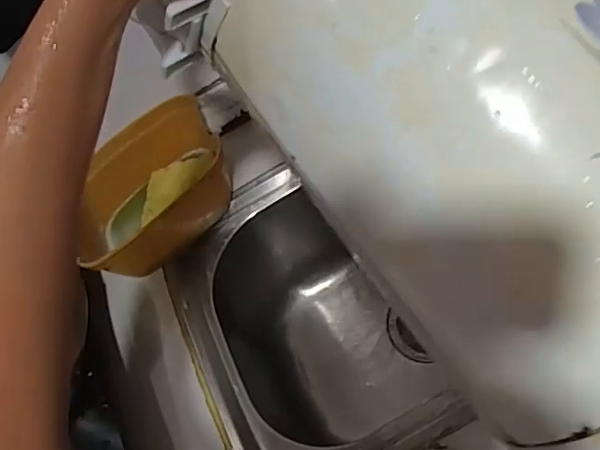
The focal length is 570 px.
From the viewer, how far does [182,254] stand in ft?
2.08

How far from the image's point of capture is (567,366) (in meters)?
0.22

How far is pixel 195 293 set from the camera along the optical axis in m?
0.60

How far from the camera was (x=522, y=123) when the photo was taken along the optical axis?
21.1 cm

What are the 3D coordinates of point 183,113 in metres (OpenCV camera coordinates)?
(-0.136, -0.126, 0.618)

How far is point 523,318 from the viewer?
226 millimetres

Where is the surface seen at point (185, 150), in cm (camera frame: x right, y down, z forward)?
(-14.1, -9.1, 66.8)

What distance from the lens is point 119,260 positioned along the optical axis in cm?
56.7

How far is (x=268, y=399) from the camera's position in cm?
62.4

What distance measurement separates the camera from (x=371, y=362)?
68.3 centimetres

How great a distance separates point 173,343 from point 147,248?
0.10 meters

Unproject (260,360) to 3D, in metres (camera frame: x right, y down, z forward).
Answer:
(-0.050, 0.155, 0.654)

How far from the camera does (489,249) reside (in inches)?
8.89
